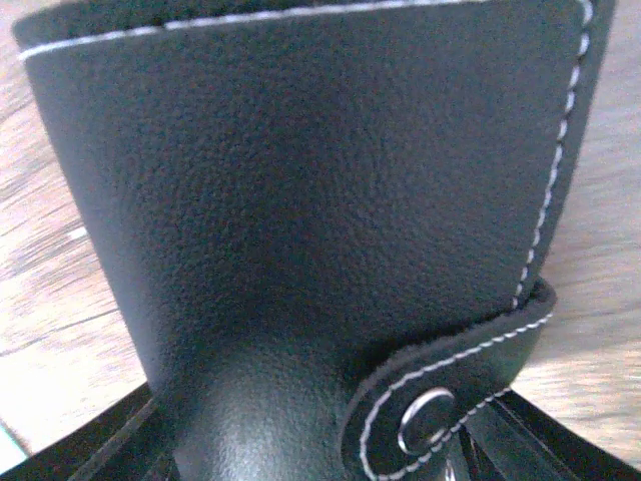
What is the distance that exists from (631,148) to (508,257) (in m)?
0.026

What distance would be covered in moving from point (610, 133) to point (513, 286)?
0.028 meters

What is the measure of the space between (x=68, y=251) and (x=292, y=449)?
6.9cm

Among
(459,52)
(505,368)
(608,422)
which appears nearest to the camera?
(459,52)

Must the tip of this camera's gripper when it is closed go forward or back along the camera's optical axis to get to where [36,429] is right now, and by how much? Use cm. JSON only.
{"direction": "forward", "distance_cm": 5.0}

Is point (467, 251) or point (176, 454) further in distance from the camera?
point (176, 454)

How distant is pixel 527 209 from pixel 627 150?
2.0 cm

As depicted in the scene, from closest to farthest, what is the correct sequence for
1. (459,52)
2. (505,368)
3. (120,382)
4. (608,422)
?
(459,52), (505,368), (608,422), (120,382)

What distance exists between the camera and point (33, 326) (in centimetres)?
11.1

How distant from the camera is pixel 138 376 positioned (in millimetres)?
117

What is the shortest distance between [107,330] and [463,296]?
0.307 feet

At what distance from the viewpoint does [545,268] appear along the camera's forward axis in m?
0.076

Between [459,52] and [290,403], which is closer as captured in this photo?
[459,52]

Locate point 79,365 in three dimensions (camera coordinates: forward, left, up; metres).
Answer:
(0.118, 0.073, -0.038)

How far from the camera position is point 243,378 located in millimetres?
71

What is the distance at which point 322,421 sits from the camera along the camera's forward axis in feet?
0.246

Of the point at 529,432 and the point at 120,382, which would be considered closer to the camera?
the point at 529,432

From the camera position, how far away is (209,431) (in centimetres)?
7.5

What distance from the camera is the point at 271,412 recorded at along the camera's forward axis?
7.4 centimetres

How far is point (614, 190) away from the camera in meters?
0.066

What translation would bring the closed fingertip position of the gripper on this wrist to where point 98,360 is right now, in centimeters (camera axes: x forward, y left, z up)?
(2.0, 6.7, -0.1)

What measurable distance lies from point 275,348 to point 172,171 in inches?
1.33

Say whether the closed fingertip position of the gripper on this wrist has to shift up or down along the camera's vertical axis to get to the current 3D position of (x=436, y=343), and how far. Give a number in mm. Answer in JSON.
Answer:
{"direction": "up", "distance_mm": 18}

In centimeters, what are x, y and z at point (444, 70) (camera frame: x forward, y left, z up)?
(4.8, -1.5, 2.1)

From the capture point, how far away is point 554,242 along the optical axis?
0.239ft

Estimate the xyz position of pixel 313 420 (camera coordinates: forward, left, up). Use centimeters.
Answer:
(7.5, 0.1, -3.5)

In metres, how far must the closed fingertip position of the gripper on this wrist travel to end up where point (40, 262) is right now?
0.076
